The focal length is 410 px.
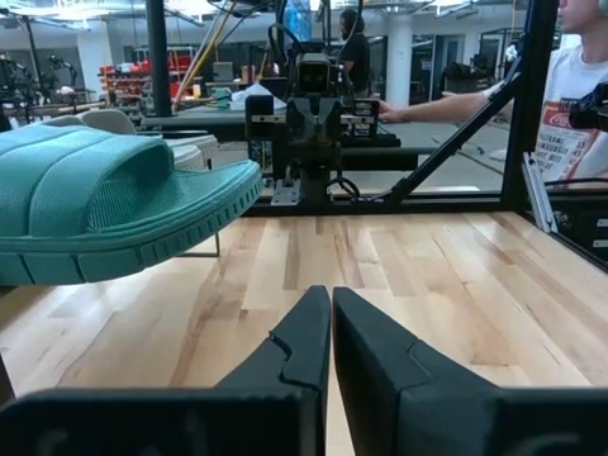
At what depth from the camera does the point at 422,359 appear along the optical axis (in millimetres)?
67

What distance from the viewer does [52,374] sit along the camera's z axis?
12.54 inches

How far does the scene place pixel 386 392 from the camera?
0.062 meters

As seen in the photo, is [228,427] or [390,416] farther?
[390,416]

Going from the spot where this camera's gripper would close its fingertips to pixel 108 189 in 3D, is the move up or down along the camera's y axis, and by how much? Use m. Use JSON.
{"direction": "up", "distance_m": 0.039}

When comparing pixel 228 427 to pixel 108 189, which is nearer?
pixel 228 427

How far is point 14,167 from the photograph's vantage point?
6.85 inches

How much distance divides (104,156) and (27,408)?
0.593 feet

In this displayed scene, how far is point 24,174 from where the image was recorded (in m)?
0.173

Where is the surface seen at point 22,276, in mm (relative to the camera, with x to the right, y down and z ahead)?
(-125, 22, 177)

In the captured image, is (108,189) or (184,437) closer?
(184,437)

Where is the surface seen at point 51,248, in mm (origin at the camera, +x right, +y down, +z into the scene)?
(-107, 9, 169)

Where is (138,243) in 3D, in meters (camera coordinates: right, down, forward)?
(-0.071, 0.007, 0.175)

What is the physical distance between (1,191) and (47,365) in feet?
0.723

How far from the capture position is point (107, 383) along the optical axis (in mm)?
307

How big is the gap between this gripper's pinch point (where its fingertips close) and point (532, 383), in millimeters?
268

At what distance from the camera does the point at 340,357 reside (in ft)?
0.295

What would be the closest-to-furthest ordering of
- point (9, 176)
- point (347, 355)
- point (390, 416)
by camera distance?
1. point (390, 416)
2. point (347, 355)
3. point (9, 176)

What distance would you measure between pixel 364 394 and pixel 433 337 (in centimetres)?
30.3

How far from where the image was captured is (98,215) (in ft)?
0.585

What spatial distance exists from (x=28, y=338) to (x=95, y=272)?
0.838 ft

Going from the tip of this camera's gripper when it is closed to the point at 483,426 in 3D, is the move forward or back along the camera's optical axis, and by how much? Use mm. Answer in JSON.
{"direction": "back", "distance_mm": 72}

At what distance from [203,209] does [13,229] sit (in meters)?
0.081

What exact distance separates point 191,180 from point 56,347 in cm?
22.6

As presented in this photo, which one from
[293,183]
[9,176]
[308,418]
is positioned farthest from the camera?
[293,183]

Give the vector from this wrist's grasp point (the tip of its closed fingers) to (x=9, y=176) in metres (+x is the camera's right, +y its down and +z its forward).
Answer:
(-0.134, -0.042, 0.062)

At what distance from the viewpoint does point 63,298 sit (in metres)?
0.419
